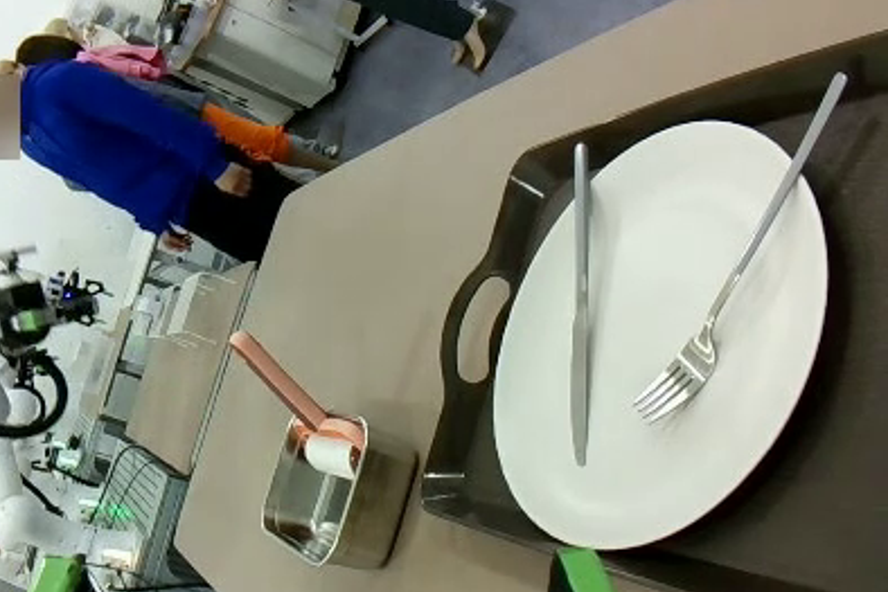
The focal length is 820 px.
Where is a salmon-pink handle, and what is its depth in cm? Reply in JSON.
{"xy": [300, 404], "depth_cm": 70.4}
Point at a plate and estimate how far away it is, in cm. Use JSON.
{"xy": [681, 201], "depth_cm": 45.2}
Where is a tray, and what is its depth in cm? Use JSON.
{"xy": [821, 545], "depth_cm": 31.7}
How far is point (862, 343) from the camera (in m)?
0.329
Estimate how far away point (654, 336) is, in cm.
44.6
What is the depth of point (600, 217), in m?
0.517
